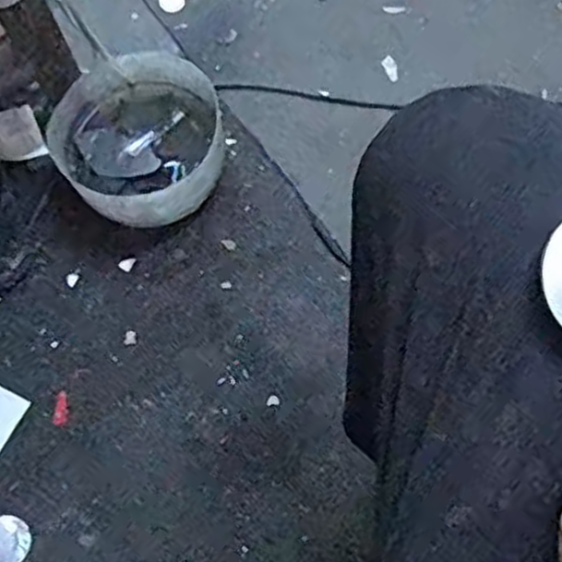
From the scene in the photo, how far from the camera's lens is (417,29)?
2.744 feet

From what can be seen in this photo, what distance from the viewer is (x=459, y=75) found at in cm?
81.6

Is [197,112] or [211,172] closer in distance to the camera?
[211,172]

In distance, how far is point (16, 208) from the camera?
77.0 cm

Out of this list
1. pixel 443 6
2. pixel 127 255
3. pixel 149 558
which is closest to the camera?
pixel 149 558

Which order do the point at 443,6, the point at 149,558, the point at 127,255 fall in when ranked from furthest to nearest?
the point at 443,6 → the point at 127,255 → the point at 149,558

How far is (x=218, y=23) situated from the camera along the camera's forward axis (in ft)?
2.753

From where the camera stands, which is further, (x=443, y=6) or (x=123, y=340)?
(x=443, y=6)

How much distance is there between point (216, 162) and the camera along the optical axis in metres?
0.706

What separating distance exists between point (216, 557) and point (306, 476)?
112mm

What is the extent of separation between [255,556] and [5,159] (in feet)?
1.536

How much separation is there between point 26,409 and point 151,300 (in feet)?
0.528

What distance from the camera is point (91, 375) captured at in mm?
738

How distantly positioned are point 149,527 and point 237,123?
42.1 cm

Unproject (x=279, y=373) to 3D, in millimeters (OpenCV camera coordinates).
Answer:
(-2, 91, 724)

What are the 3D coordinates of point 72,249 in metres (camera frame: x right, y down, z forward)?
(-0.211, -0.031, 0.765)

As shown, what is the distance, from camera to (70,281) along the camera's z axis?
761 millimetres

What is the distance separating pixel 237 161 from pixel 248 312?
16.5 cm

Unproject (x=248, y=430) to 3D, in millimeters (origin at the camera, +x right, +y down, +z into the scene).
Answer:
(-31, 145, 714)

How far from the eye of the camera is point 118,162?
0.756m

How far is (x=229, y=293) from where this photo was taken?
2.451 ft

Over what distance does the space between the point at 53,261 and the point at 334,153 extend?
0.310m
